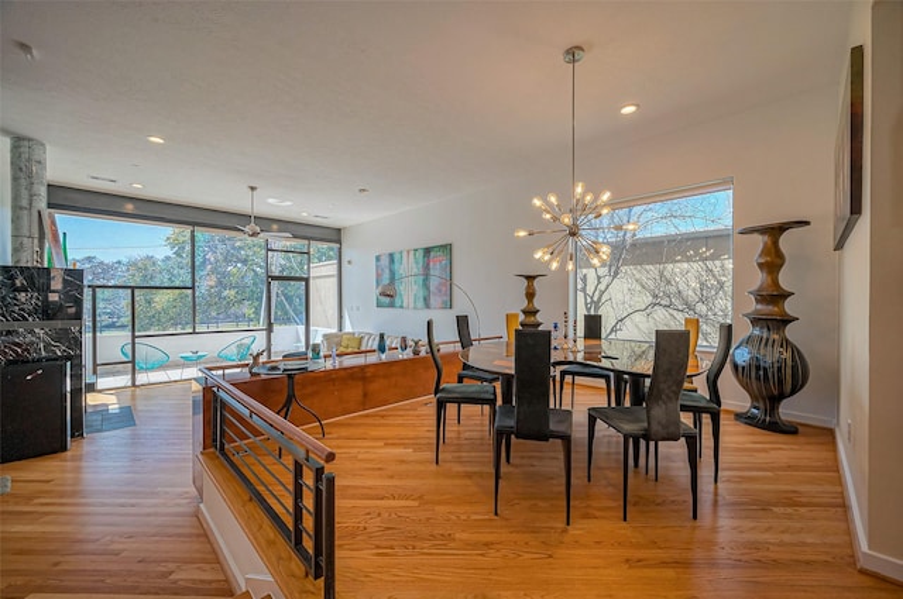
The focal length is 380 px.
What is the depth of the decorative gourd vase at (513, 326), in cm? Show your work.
Opposite edges: (512, 312), (512, 341)
Physical size ≈ 32.8 cm
Apparent size = 341 − 312 = 29 px
Depth = focal length × physical size / apparent size = 380 × 32.8 / 29 = 429.8 cm
